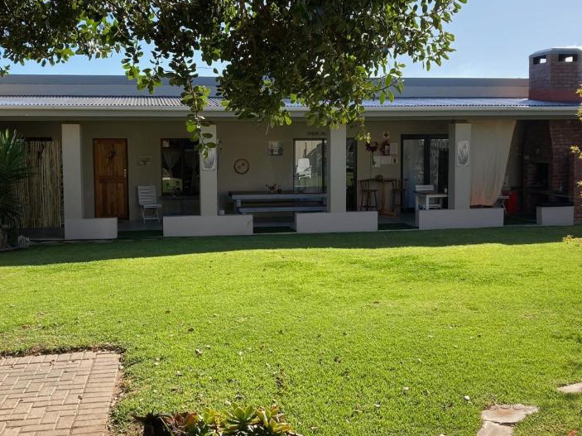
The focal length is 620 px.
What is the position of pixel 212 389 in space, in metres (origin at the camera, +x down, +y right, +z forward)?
(1.31, -0.60, 4.78)

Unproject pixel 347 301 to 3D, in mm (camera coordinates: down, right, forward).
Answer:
(1008, 678, 7569)

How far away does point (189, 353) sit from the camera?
5.61 meters

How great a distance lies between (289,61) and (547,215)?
13.4 metres

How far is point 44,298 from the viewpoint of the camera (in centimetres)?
772

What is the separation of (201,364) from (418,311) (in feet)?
9.26

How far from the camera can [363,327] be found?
645cm

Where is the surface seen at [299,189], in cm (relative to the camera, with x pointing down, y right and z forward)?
(-83, 23, 1757)

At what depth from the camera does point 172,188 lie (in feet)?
55.8

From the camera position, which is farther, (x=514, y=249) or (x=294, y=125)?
(x=294, y=125)

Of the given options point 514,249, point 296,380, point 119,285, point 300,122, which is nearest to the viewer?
point 296,380

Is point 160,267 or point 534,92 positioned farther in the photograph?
point 534,92

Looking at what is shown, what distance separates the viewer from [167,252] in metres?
11.3

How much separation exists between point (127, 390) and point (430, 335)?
2938 mm

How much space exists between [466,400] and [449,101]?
43.1 feet

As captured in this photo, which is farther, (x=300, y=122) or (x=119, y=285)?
(x=300, y=122)

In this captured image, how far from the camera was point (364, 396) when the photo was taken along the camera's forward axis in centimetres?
472

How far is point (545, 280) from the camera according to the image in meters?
8.67

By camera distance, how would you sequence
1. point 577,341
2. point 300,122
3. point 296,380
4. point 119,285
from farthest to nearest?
point 300,122
point 119,285
point 577,341
point 296,380

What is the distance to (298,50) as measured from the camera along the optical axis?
3237 mm

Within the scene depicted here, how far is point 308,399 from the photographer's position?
4.65m

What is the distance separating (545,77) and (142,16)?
15.9m

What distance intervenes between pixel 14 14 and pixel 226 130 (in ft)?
39.3
